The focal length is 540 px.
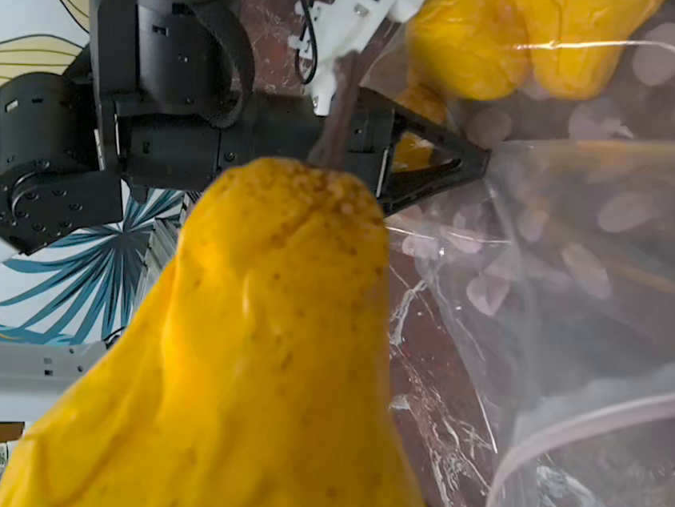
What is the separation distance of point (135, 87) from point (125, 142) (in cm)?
3.5

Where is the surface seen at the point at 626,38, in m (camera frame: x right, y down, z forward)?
(0.132, -0.098, 0.293)

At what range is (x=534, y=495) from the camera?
13.42 inches

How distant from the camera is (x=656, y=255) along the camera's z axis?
29.8 centimetres

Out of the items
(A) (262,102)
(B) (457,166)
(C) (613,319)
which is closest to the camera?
(A) (262,102)

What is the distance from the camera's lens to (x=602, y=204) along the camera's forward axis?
0.314 meters

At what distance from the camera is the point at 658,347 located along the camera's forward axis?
29.8 cm

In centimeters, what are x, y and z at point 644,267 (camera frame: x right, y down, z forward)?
(13.8, 0.4, 30.1)

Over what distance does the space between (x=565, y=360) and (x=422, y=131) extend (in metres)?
0.134

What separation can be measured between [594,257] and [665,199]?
1.58 inches

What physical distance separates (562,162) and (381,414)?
0.281 metres

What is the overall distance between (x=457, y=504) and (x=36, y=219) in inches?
11.79

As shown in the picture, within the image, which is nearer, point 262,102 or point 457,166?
point 262,102

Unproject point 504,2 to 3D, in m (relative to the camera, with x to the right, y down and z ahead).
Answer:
(0.083, -0.124, 0.303)

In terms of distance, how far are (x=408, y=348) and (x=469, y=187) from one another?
113mm

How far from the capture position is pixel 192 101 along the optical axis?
24.5cm

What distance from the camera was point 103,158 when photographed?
250mm

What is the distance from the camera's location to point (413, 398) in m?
0.405

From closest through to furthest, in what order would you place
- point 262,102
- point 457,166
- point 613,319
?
point 262,102, point 613,319, point 457,166

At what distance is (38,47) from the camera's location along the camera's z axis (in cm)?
59.0

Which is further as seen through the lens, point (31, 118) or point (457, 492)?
point (457, 492)

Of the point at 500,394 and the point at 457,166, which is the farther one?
the point at 500,394

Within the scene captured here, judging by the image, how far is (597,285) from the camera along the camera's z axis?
316mm
